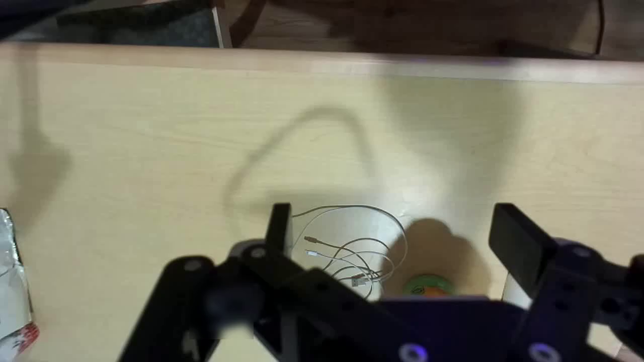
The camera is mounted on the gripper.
What depth would a depth sensor at the camera report for point x=50, y=337?

86.3 cm.

Point x=430, y=221 from point x=569, y=332, distance?

They're about 53.8 cm apart.

Which lies at the greater depth: point x=221, y=125 or point x=603, y=20?

Looks like point x=603, y=20.

Camera-to-point x=569, y=332 range?

About 7.6 cm.

